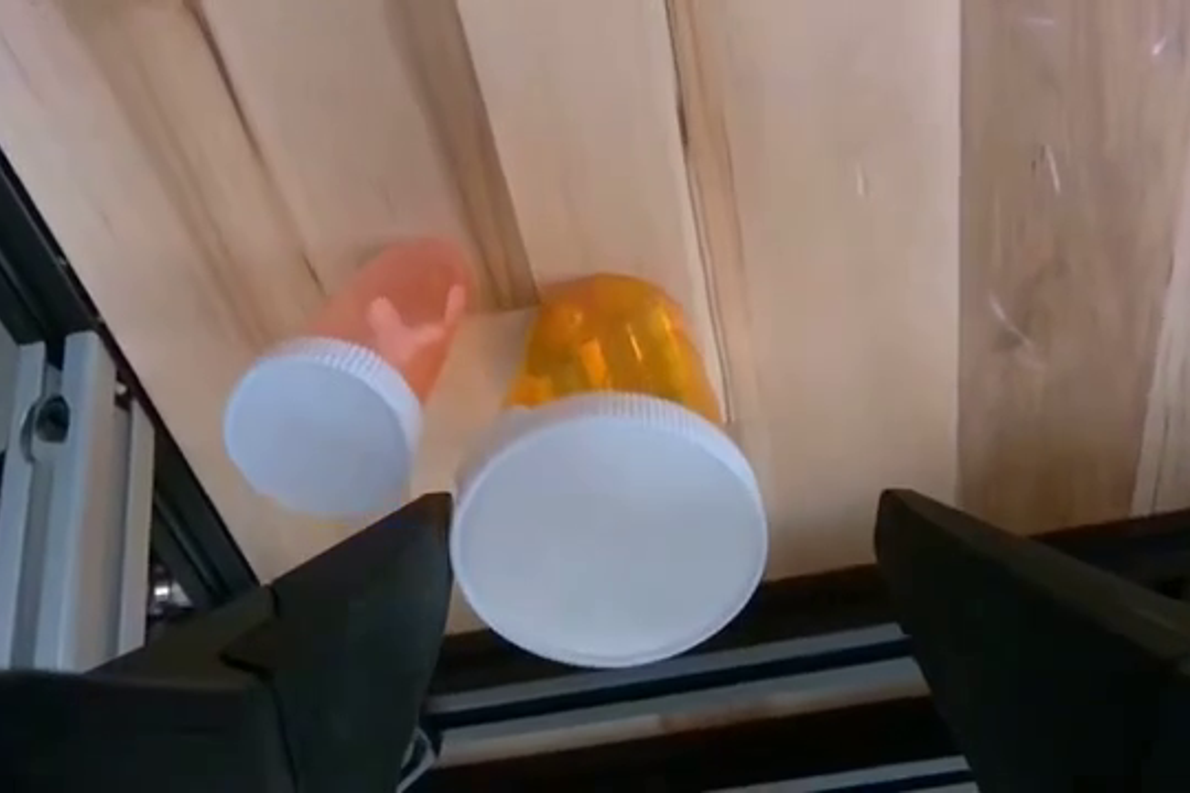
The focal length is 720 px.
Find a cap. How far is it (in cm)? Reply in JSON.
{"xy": [607, 540], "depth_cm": 9.5}
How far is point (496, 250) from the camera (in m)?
0.15
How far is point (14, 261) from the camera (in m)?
0.15
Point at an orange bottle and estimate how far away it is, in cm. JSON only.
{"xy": [322, 421], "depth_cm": 9.7}
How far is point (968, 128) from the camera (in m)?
0.14
